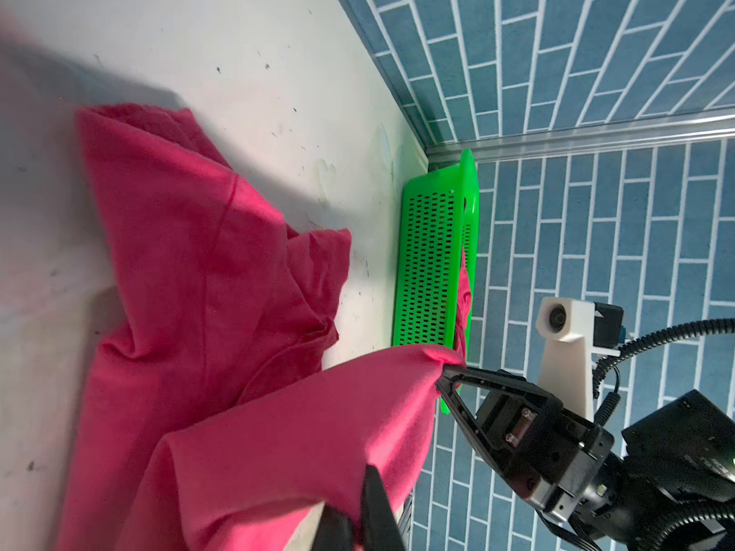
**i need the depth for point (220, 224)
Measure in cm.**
14.3 cm.

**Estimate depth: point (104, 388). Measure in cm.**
11.7 cm.

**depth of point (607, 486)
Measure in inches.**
8.2 in.

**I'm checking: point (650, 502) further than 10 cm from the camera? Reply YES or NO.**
YES.

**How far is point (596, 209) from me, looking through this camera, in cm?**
60.4 cm.

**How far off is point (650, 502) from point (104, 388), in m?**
0.329 m.

